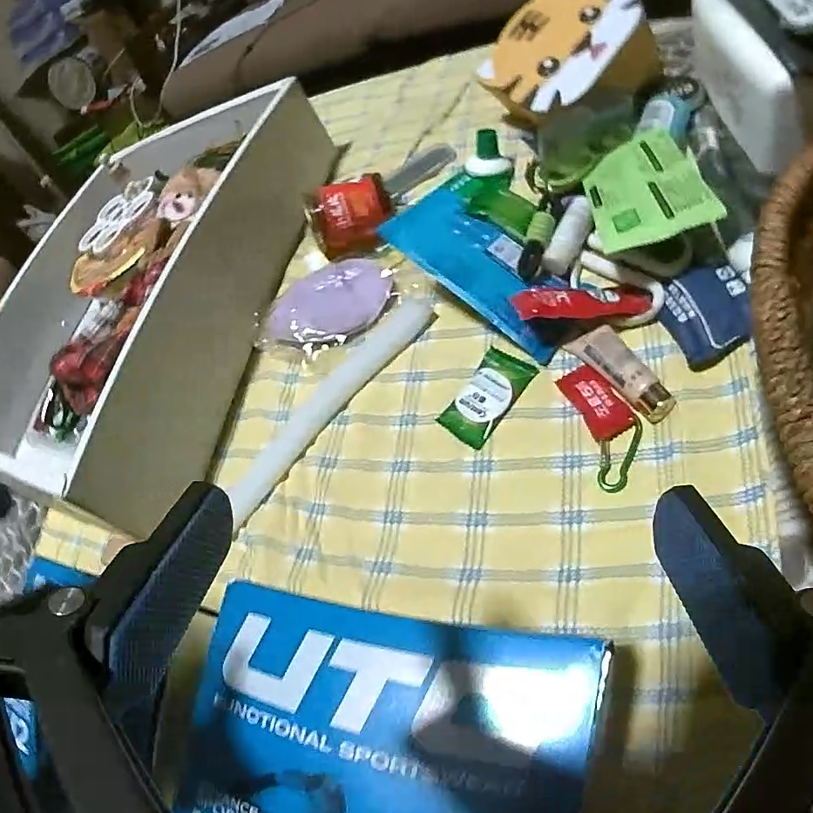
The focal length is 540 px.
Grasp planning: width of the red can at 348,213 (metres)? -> 0.061 m
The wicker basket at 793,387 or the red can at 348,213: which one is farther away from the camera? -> The red can
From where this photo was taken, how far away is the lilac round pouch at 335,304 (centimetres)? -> 36.5 cm
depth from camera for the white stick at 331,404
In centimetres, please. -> 32.9 cm
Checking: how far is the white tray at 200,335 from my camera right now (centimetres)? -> 33.8 cm
